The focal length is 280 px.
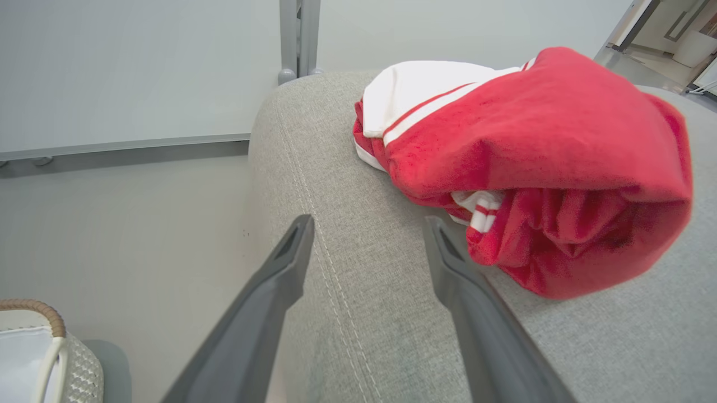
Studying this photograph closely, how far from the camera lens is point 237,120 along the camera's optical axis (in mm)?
649

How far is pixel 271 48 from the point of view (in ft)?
1.85

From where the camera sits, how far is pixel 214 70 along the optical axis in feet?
1.82

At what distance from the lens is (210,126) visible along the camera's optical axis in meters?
0.64

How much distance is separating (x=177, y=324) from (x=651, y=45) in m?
5.00

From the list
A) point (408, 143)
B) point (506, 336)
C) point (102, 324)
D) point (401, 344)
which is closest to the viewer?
point (506, 336)

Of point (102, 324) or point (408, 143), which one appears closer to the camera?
point (408, 143)

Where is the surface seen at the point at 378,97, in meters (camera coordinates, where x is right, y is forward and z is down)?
(0.016, 0.214, -0.080)

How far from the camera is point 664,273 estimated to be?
0.20m

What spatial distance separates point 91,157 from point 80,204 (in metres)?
0.16

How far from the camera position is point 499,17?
0.69 meters

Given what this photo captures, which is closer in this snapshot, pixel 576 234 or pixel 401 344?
pixel 576 234

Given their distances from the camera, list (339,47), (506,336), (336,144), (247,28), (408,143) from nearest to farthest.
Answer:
(506,336) → (408,143) → (336,144) → (247,28) → (339,47)

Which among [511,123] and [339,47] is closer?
[511,123]

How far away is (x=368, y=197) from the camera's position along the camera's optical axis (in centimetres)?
21.9

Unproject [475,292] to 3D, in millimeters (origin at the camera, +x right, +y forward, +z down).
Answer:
(32, 74, 25)

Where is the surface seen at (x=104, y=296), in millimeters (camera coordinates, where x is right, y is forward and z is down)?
(-427, 444, 162)

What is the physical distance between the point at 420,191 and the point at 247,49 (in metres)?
0.55

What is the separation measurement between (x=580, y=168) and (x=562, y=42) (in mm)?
1006

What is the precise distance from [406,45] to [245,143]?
498 millimetres

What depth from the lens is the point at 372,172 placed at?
0.773 ft

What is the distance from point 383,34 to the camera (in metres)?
0.62

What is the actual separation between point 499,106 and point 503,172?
4.3cm
